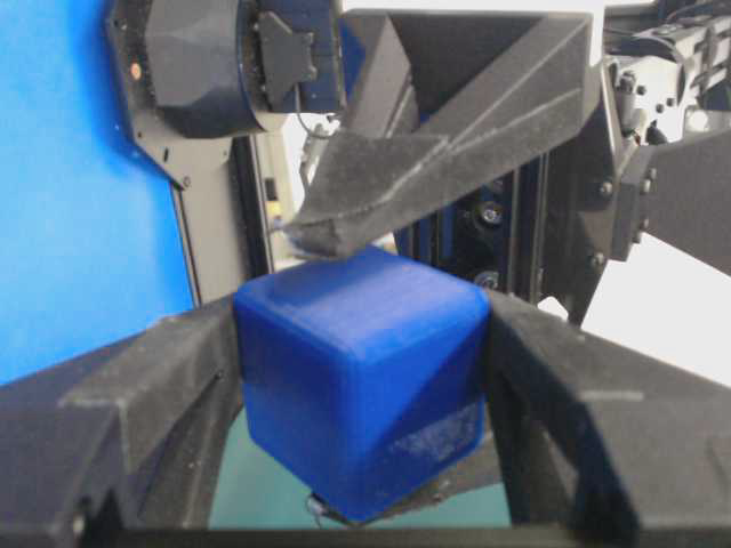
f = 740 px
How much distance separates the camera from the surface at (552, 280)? Looks like 231 millimetres.
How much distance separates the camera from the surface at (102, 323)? Looks like 526 millimetres.
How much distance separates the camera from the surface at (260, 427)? Looks like 156 millimetres.
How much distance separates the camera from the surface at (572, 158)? Looks like 218 millimetres.
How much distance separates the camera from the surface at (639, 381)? Looks like 100 millimetres.
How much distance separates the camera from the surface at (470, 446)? Looks like 156 millimetres.
